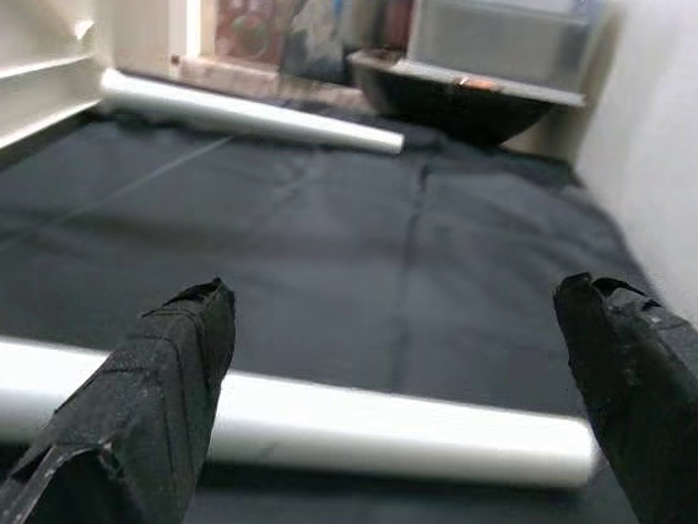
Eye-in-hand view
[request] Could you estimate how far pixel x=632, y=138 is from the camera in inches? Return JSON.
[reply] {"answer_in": 24.7}
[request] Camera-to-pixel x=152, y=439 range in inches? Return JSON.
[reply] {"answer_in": 2.7}
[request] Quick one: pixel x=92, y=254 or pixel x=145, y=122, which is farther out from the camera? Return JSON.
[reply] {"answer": "pixel x=145, y=122"}
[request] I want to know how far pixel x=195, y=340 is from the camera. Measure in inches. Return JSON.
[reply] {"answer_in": 3.3}
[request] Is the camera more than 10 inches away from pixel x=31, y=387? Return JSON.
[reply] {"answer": false}
